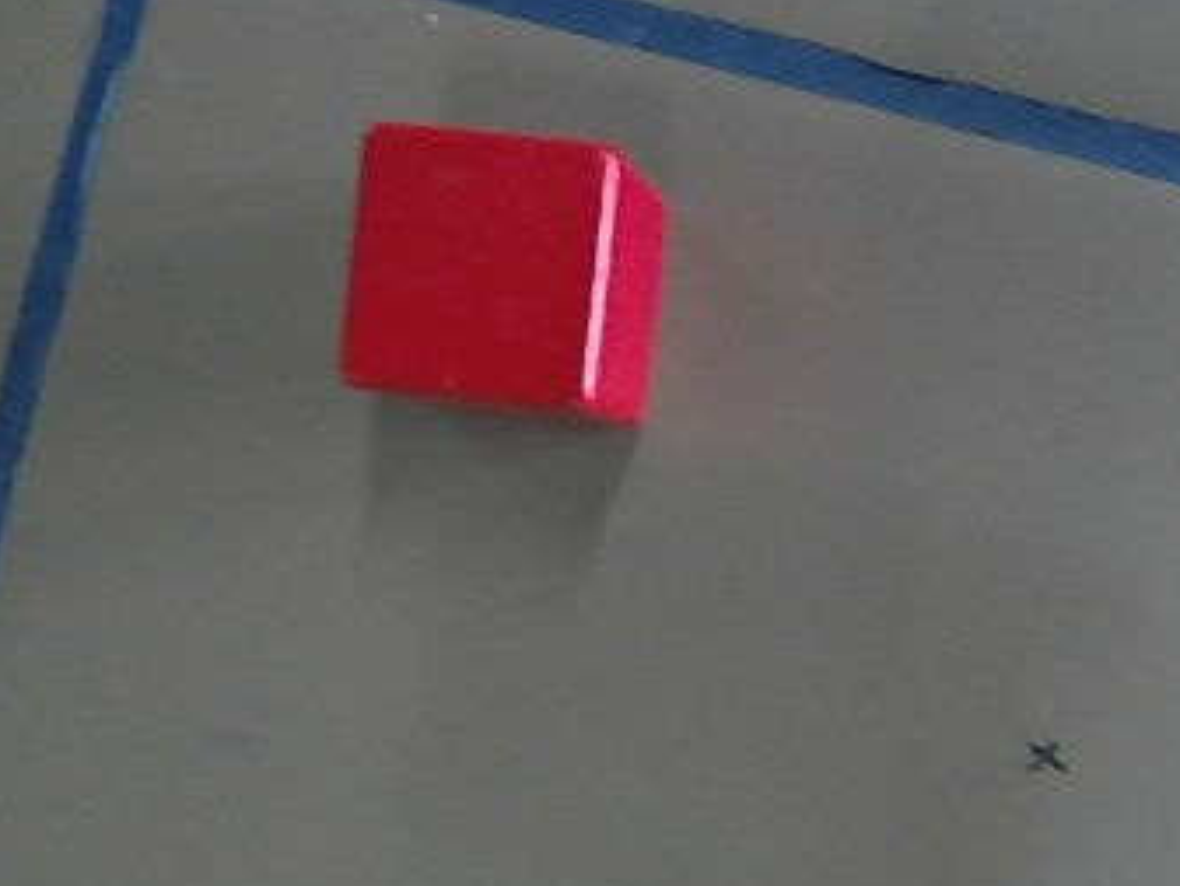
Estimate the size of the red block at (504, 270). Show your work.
True size: about 6.1 cm
Edge pixels: (351, 255), (658, 287)
Apparent size = sqrt((658 - 351)^2 + (287 - 255)^2) = 309 px
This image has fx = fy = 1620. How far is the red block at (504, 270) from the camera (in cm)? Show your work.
Depth = focal length * true size / apparent size = 1620 * 6.1 / 309 = 32.0 cm
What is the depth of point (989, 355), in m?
0.333
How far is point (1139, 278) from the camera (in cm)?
33.0
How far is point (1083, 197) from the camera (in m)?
0.331
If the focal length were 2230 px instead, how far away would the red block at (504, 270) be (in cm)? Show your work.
Depth = focal length * true size / apparent size = 2230 * 6.1 / 309 = 44.0 cm
